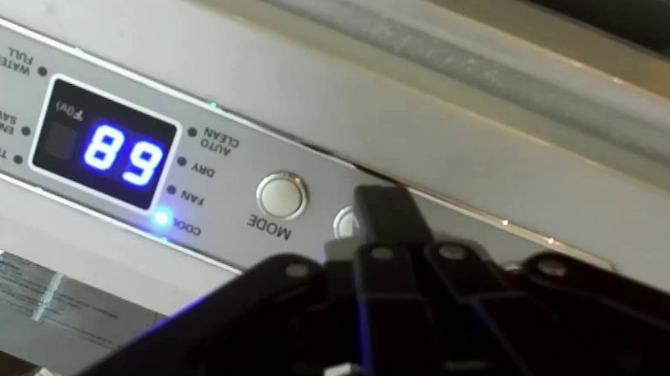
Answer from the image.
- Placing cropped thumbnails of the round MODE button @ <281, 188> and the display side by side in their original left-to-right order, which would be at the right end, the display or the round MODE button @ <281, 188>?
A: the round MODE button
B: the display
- A: the round MODE button
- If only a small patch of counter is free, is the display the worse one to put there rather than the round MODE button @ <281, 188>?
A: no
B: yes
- B: yes
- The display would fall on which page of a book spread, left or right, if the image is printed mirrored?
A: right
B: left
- A: right
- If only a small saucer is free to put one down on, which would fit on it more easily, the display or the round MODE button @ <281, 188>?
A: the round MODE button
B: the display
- A: the round MODE button
